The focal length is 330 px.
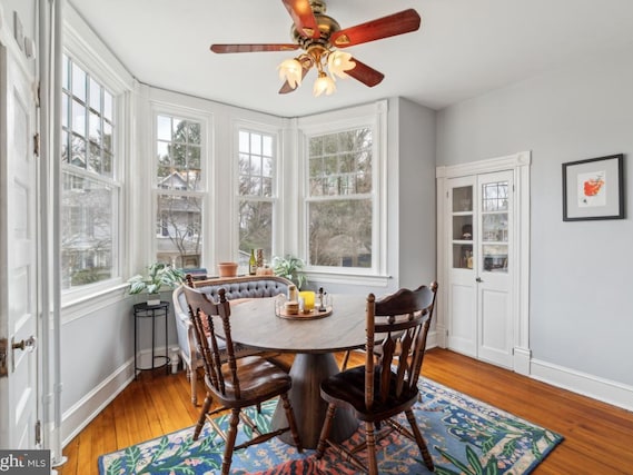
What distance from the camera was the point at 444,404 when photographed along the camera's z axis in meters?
2.55

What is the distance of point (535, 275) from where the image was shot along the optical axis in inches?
121

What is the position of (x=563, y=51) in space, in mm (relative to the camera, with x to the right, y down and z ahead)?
(2009, -1509, 2619)

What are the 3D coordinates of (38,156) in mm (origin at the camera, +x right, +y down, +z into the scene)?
(-1433, -420, 1775)

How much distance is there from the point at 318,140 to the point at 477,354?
312cm

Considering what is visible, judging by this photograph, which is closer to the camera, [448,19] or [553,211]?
[448,19]

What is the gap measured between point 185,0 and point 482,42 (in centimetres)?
214

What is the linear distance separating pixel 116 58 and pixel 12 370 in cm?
263

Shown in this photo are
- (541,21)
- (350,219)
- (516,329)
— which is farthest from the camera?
(350,219)

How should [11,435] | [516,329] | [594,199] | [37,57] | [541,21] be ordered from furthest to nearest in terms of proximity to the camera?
[516,329]
[594,199]
[541,21]
[37,57]
[11,435]

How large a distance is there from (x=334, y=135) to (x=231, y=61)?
1.56m

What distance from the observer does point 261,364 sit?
6.87 feet

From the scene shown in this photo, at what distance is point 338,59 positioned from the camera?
186cm

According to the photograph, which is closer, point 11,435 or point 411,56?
point 11,435

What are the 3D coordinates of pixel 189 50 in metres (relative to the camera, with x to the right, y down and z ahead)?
(-1.02, -1.51, 2.73)

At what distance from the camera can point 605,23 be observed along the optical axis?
2258 mm

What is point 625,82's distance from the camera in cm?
253

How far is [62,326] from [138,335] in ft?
3.70

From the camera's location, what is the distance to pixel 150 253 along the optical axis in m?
3.43

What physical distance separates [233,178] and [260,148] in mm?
601

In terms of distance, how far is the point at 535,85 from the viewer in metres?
3.05

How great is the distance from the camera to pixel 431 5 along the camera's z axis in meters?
2.11

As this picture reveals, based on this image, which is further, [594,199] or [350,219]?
[350,219]
